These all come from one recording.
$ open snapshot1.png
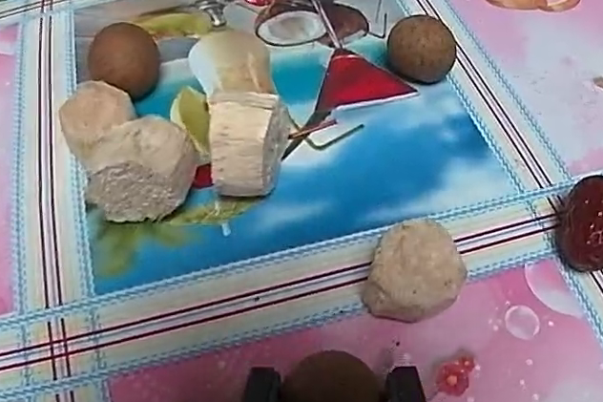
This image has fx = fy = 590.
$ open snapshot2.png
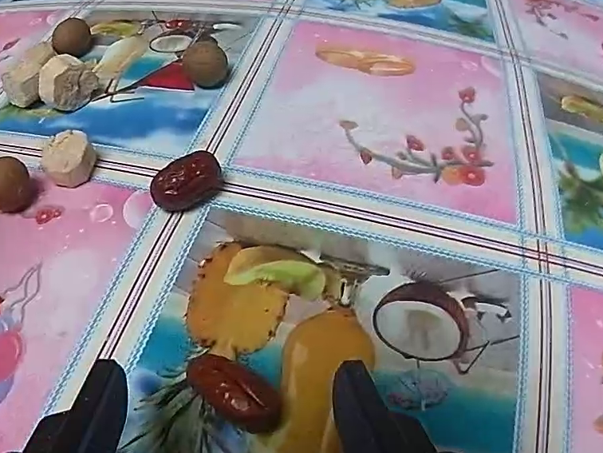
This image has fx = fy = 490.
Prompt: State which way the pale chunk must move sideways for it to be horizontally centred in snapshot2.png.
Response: Right

